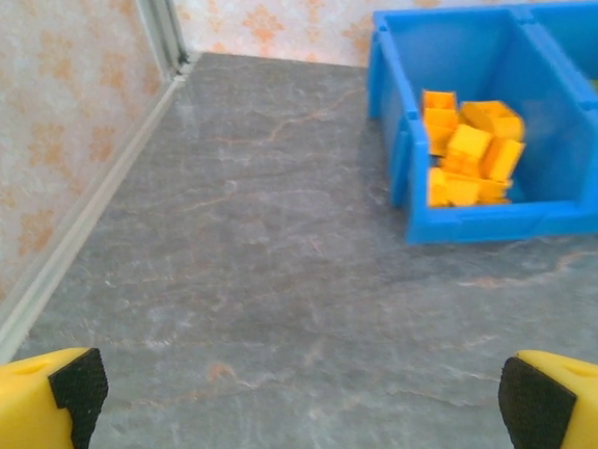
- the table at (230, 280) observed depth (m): 0.37
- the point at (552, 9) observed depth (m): 0.42
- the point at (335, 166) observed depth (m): 0.45
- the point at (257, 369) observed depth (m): 0.32
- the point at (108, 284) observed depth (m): 0.37
